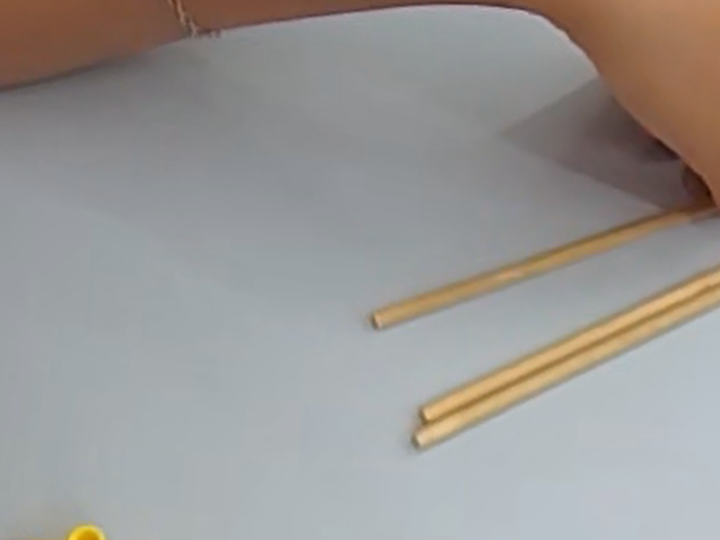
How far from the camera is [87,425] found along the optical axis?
29.1cm

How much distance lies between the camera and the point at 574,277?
1.043 feet

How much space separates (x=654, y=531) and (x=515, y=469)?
0.040 meters

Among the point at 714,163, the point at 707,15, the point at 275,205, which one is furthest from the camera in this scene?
the point at 275,205

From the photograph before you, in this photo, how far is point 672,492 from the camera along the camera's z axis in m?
0.294

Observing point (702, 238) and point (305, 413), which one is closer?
point (305, 413)

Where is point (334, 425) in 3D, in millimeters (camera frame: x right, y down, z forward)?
(-7, 43, 296)

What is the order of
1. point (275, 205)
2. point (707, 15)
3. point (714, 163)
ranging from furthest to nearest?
1. point (275, 205)
2. point (714, 163)
3. point (707, 15)

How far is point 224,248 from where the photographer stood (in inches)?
12.43

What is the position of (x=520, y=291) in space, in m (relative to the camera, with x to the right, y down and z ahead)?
(0.048, 0.006, 0.315)

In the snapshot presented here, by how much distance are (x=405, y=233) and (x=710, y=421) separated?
0.341ft

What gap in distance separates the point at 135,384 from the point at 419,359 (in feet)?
0.266

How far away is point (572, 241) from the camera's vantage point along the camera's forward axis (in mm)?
325

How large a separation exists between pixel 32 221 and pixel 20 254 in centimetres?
1.1

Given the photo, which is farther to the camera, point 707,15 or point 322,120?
point 322,120

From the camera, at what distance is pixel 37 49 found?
1.002 ft

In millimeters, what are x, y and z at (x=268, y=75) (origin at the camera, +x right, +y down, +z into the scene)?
(-30, -65, 345)

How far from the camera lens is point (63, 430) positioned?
29.0 centimetres

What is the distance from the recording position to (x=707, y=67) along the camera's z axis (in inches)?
10.14

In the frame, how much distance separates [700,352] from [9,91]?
22.8cm

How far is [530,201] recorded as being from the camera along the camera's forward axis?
33.1 centimetres
